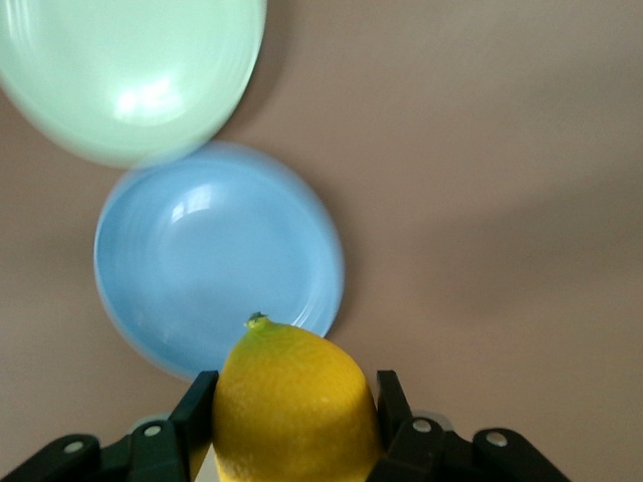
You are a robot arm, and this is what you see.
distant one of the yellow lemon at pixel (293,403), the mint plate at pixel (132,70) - The mint plate.
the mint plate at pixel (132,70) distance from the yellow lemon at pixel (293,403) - 26.1 cm.
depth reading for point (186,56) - 26.8 cm.
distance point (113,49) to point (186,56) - 5.2 cm.
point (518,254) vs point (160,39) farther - Point (518,254).
